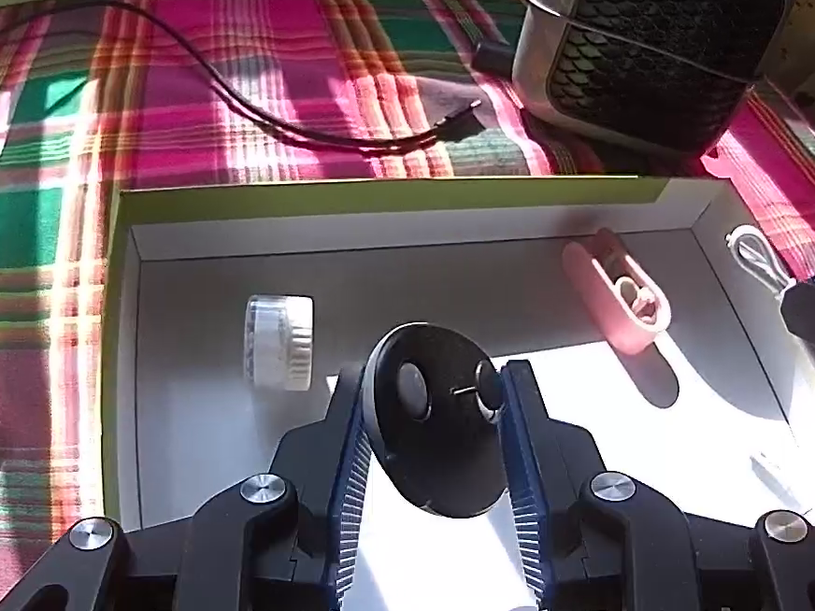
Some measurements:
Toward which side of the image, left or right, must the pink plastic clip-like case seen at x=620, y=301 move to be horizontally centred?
left
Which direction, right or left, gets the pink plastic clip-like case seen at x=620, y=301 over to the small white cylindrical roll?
left
